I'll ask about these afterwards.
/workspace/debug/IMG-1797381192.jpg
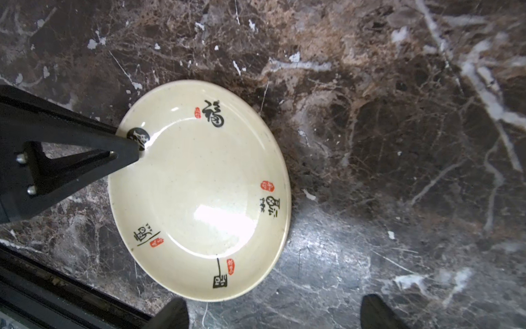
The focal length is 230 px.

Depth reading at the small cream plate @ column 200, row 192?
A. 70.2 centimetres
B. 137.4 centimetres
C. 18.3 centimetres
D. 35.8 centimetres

C.

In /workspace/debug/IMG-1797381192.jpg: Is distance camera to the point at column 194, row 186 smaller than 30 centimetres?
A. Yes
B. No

A.

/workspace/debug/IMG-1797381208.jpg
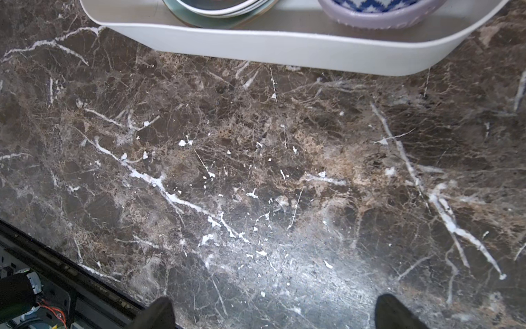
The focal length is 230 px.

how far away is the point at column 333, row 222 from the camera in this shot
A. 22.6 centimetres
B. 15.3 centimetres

A.

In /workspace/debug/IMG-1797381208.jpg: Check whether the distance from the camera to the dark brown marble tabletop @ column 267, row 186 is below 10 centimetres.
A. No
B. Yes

A.

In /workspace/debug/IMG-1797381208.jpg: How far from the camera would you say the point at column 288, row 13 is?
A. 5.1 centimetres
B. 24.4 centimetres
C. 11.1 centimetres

B.

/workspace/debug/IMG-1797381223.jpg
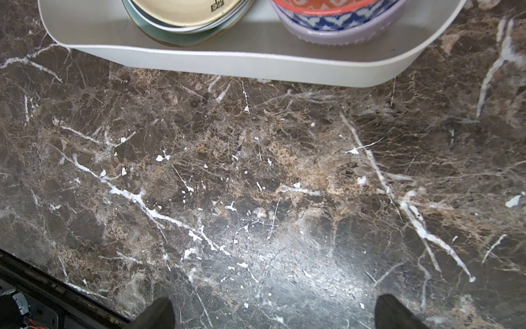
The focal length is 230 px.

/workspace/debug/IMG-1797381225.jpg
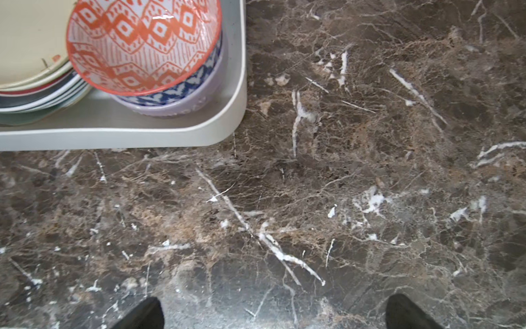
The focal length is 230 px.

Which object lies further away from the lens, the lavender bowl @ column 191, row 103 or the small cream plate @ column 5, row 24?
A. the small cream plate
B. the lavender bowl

A.

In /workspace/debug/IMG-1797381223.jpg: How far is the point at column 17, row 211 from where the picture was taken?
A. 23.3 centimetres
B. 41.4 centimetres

B.

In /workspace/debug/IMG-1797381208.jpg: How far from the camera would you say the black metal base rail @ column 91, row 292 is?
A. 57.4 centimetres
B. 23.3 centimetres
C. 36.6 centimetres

C.

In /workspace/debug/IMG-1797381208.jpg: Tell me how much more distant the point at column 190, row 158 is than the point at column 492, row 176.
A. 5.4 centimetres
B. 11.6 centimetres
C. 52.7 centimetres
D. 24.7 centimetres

B.

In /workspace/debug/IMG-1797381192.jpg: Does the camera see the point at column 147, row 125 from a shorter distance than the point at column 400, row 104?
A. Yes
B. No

B.

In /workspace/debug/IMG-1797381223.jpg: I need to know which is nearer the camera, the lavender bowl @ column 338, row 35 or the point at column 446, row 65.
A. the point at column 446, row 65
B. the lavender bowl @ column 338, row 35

B.

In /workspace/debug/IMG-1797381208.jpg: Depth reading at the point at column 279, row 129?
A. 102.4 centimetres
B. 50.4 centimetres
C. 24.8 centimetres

C.

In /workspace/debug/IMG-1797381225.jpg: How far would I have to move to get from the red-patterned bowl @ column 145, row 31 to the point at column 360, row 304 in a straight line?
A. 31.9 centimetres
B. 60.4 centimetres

A.

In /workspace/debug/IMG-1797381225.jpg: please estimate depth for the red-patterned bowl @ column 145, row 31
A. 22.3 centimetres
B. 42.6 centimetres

A.

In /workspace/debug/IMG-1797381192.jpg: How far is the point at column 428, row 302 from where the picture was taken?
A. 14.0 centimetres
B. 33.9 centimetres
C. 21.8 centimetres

A.

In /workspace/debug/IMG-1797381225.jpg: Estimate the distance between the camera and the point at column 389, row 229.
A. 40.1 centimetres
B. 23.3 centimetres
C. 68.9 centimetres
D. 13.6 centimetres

B.

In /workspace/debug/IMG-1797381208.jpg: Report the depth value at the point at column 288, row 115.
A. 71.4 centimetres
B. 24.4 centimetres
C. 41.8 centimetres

B.

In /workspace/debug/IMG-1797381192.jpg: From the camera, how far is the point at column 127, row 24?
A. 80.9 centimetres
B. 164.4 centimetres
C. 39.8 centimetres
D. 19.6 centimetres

D.

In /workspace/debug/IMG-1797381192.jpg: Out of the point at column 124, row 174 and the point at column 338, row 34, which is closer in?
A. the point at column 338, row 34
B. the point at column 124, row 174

A.

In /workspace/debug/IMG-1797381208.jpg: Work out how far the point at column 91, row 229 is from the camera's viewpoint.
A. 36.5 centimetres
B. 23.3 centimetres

A.

